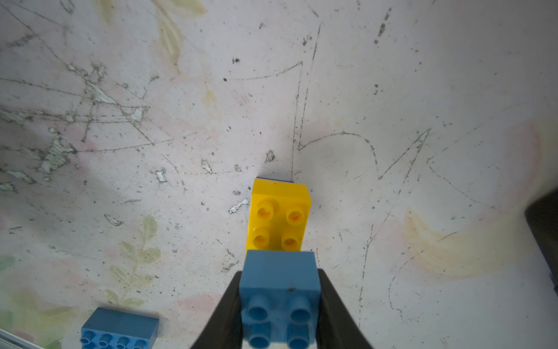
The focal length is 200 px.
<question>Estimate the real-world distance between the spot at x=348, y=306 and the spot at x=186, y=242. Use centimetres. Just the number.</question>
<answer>18.1</answer>
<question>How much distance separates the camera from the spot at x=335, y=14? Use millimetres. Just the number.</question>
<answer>123</answer>
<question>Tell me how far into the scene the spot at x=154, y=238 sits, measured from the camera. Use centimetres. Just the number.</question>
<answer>17.8</answer>
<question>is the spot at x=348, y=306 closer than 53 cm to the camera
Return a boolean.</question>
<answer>True</answer>
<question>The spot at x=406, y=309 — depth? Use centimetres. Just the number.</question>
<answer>21.7</answer>
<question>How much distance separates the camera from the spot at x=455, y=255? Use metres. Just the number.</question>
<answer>0.192</answer>
